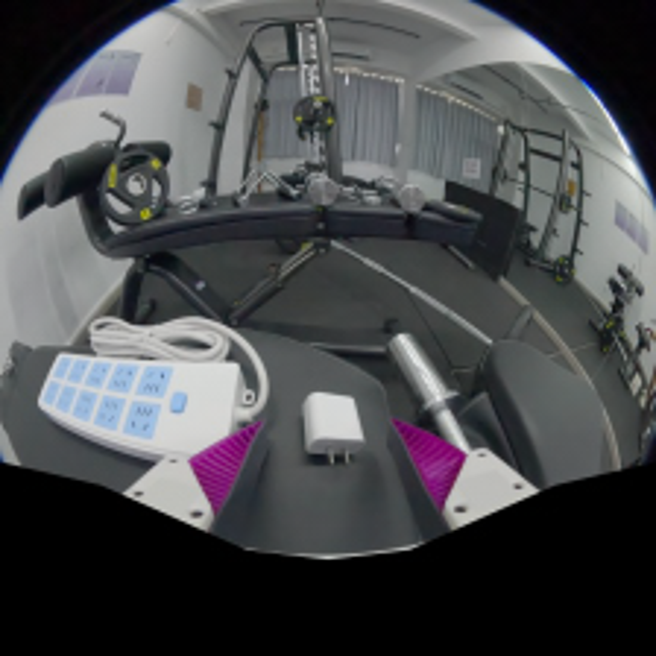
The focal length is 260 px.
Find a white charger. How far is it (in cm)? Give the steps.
Location: (332, 426)
Opposite edges: (304, 430), (360, 426)
Size in pixels = sqrt((360 - 304)^2 + (430 - 426)^2) = 56 px
True size ≈ 4.2 cm
Distance = focal length * true size / size in pixels = 260 * 4.2 / 56 = 19.5 cm
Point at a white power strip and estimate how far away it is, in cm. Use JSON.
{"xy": [142, 408], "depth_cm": 16.8}
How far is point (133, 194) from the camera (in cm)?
47.4
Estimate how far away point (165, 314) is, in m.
1.189
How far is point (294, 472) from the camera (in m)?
0.181
